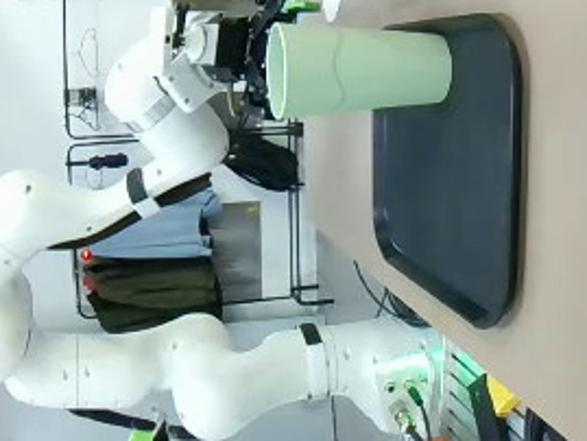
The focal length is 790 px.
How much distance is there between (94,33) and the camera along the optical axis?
4.237 metres

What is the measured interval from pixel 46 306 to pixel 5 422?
81.2 cm

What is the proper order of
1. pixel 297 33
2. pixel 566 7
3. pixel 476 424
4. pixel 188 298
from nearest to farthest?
pixel 566 7, pixel 297 33, pixel 476 424, pixel 188 298

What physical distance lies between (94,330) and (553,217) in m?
4.364

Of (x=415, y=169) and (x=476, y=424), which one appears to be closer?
(x=415, y=169)

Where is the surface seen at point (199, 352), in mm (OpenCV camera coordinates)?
(-135, 187, 1106)

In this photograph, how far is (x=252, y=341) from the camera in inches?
185.38

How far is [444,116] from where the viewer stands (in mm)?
726

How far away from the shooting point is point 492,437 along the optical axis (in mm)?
953

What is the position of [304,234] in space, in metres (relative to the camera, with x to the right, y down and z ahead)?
(0.065, 0.087, 4.824)

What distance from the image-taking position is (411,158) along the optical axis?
0.819 m

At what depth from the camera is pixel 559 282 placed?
21.32 inches

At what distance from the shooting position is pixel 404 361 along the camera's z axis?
3.762ft

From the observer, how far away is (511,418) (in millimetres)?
926

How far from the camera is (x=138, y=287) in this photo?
4.335 meters

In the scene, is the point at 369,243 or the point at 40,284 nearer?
the point at 369,243

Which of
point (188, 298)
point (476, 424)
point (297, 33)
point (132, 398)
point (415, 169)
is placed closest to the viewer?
point (297, 33)

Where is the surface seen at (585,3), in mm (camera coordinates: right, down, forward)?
(191, -145, 481)

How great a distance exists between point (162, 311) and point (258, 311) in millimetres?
674

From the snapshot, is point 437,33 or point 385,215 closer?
point 437,33

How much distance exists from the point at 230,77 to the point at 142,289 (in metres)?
3.602

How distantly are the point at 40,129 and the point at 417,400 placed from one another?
11.935 feet

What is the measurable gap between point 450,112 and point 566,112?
196 mm
